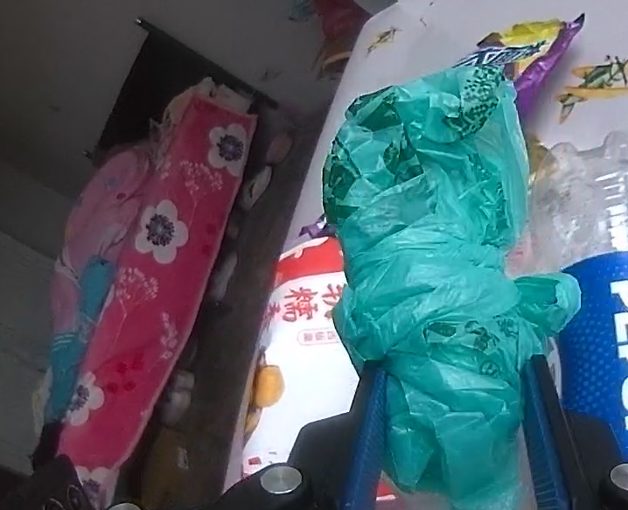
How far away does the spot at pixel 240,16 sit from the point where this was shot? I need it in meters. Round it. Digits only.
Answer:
2.12
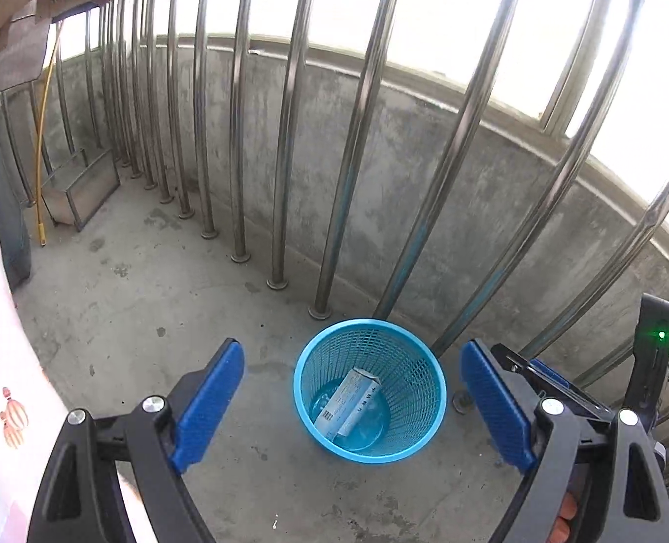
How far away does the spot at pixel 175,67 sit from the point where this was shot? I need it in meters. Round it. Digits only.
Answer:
0.58
